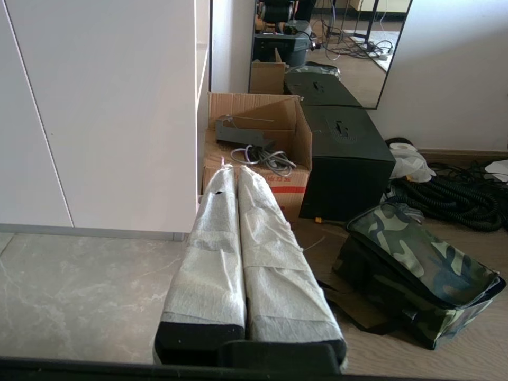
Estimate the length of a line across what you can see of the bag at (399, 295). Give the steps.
Physical size ~ 28.6 cm
Opposite edges: (375, 333), (437, 238)
Size in the image = sqrt((437 - 375)**2 + (333 - 238)**2) = 113 px
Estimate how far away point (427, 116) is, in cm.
133.2
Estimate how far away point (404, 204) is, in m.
1.18
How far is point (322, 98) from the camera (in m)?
1.31
